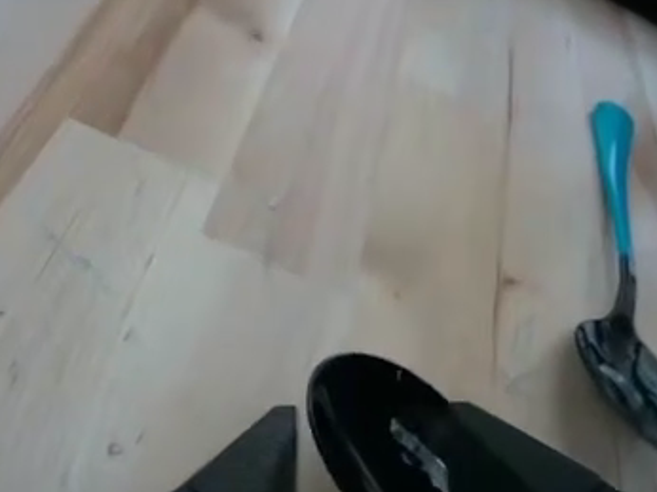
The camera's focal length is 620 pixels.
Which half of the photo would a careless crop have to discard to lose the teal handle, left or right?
right
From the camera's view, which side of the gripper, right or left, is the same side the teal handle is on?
right
